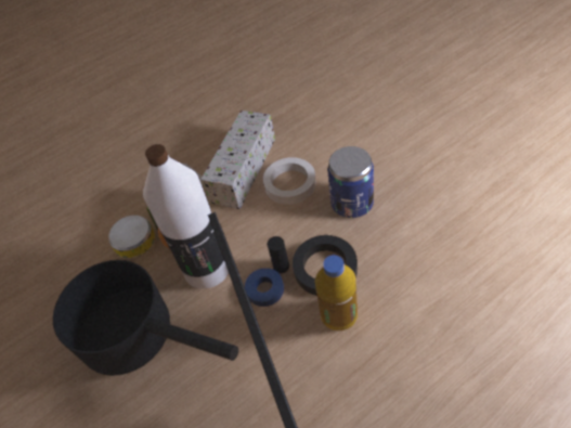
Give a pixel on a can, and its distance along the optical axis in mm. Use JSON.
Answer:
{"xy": [131, 236], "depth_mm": 1037}

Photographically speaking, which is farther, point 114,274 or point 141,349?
point 114,274

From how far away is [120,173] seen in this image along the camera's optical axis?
1198mm

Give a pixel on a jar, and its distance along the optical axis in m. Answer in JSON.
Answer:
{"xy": [351, 181], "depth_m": 0.955}

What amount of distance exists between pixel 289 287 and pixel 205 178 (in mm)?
274

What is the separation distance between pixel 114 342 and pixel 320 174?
51.0cm

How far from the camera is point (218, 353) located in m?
0.777

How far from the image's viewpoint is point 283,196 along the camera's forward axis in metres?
1.064

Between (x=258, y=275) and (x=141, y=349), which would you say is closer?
(x=141, y=349)

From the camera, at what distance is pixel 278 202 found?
3.555ft

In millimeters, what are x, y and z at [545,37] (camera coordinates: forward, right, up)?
(1300, 627, 426)

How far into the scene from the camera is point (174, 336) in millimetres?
817

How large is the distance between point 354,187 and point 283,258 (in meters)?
0.179

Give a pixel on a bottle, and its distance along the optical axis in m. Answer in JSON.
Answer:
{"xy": [183, 218], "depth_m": 0.826}

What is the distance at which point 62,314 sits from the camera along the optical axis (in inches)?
35.58

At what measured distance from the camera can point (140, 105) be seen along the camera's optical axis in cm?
133.9

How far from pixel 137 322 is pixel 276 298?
25.1 centimetres

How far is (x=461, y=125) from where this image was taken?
1.156 meters

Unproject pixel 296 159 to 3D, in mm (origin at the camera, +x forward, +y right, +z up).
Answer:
(1122, 22, 113)
